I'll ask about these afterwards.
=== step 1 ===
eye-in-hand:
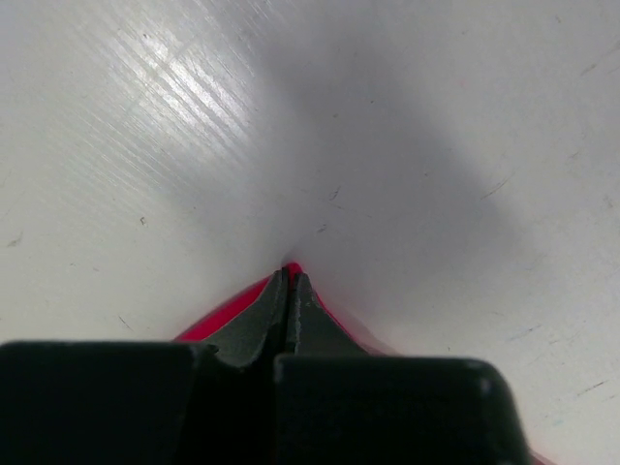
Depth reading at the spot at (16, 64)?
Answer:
Along the camera's viewing axis, the spot at (16, 64) is 11.0 cm out.
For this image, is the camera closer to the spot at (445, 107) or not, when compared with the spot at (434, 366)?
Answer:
no
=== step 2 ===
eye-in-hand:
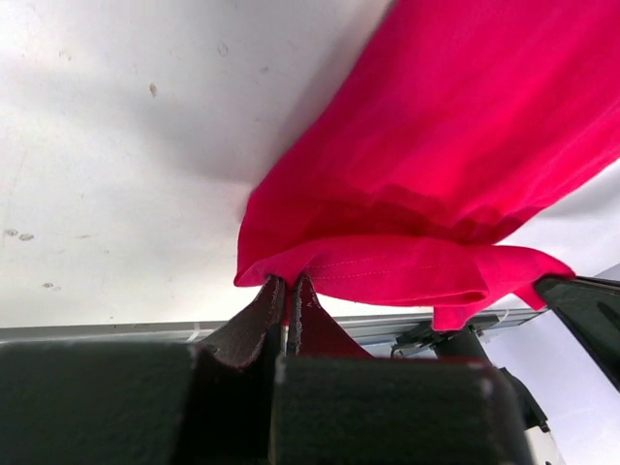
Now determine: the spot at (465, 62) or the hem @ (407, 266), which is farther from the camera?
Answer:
Depth comparison of the spot at (465, 62) and the hem @ (407, 266): the farther is the hem @ (407, 266).
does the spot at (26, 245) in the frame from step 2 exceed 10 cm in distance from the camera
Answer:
yes
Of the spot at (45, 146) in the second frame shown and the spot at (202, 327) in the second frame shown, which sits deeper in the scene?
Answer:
As for the spot at (45, 146) in the second frame shown and the spot at (202, 327) in the second frame shown, the farther away is the spot at (202, 327) in the second frame shown.
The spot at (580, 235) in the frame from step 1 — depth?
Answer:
The estimated depth of the spot at (580, 235) in the frame from step 1 from the camera is 14.4 cm.
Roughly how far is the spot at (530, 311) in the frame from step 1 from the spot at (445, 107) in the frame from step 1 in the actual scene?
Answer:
Going straight from the spot at (530, 311) in the frame from step 1 to the spot at (445, 107) in the frame from step 1 covers 10.4 cm.
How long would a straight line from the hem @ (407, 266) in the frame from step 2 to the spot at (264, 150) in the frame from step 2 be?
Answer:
Between the hem @ (407, 266) in the frame from step 2 and the spot at (264, 150) in the frame from step 2, the distance is 9.1 cm.
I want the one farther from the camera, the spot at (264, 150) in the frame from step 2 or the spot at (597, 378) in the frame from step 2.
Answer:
Of the spot at (264, 150) in the frame from step 2 and the spot at (597, 378) in the frame from step 2, the more distant from the viewpoint is the spot at (597, 378) in the frame from step 2.
